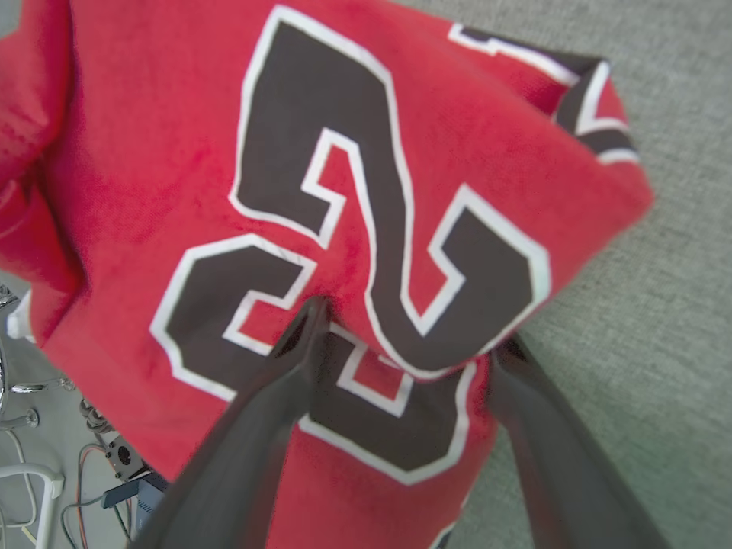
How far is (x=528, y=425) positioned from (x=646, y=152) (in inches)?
2.41

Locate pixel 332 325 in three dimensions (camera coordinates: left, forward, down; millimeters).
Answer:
(9, 104, 14)

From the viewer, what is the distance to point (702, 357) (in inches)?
3.00

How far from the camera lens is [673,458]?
0.271 ft

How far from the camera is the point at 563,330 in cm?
8.8

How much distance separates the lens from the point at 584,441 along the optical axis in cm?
6.3

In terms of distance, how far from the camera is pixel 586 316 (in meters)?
0.085

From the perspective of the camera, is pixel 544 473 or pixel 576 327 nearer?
pixel 544 473

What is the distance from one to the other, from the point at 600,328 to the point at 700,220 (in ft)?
0.099

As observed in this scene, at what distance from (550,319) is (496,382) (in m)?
0.021

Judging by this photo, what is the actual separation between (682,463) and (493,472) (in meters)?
0.045

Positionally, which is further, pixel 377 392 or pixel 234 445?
pixel 377 392

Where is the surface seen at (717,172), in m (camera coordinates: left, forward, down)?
(-0.071, 0.070, -0.021)

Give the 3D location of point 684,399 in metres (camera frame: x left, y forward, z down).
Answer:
(-0.072, 0.079, 0.028)

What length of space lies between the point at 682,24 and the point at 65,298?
18.6 centimetres

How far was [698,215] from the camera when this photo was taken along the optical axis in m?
0.072

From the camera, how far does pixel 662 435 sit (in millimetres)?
83

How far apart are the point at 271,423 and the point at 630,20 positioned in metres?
0.109

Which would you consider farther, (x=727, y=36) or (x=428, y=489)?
(x=428, y=489)

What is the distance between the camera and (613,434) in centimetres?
8.7

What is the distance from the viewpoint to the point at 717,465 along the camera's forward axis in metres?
0.079
